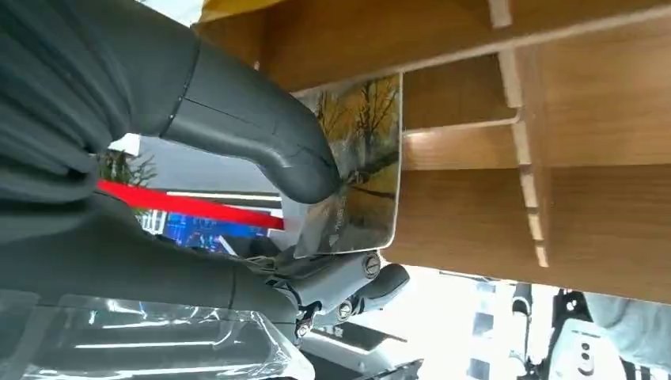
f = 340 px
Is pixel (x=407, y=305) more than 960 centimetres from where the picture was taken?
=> No.
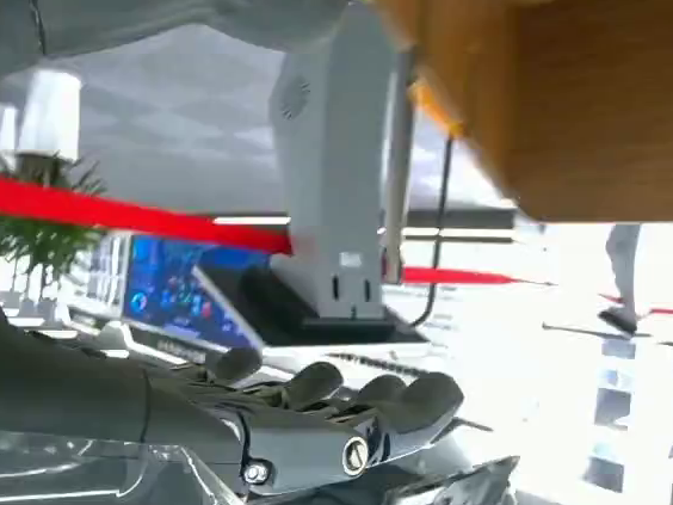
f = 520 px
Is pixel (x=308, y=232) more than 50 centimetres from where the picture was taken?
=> Yes.
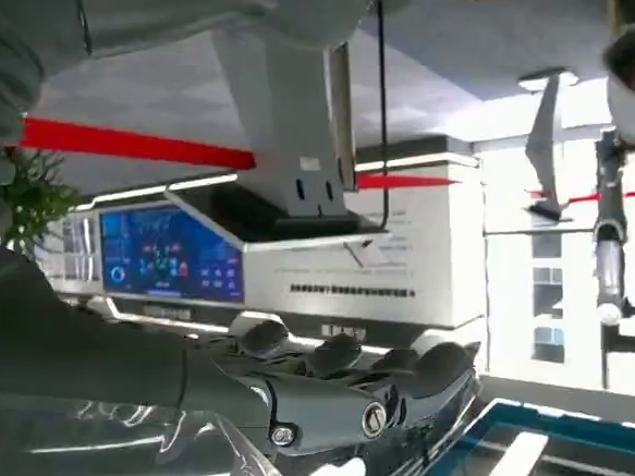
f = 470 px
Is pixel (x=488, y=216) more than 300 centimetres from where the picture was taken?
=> Yes.
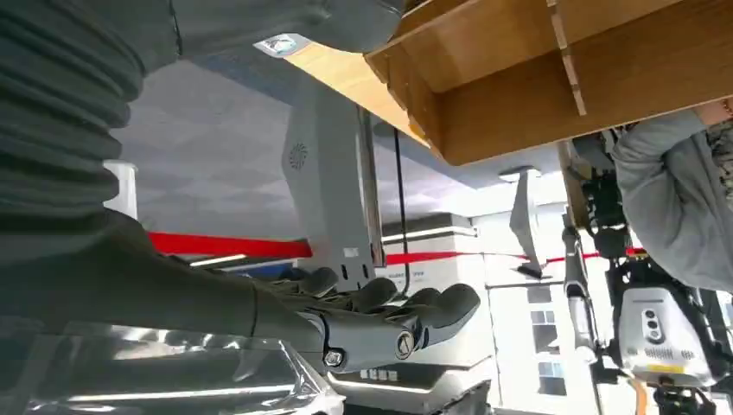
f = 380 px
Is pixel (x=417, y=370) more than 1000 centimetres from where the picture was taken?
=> No.
